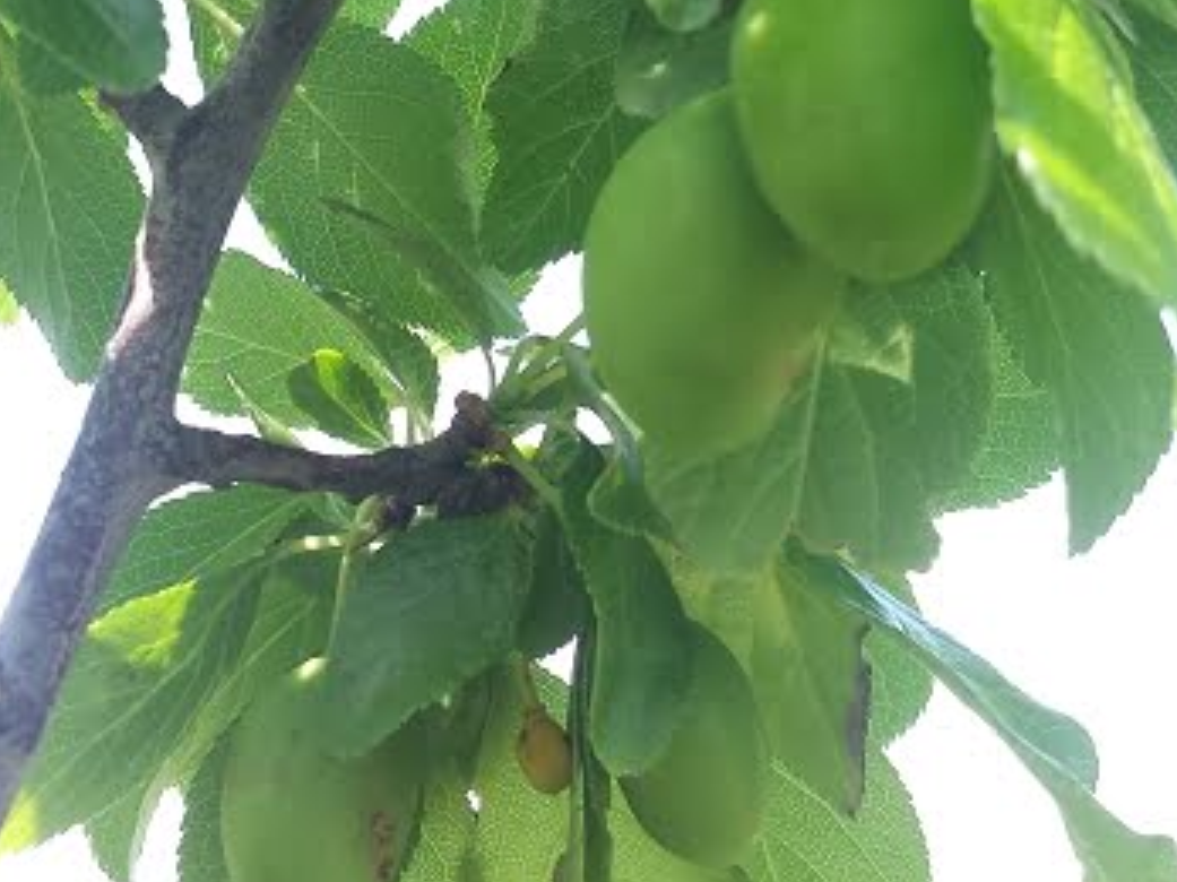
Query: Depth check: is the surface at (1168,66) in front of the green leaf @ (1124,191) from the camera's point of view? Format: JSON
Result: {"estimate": false}
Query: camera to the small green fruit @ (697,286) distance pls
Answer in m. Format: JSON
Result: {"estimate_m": 0.418}
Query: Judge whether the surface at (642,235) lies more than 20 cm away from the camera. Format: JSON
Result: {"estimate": true}
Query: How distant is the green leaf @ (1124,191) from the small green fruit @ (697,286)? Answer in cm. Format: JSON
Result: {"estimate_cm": 5.7}
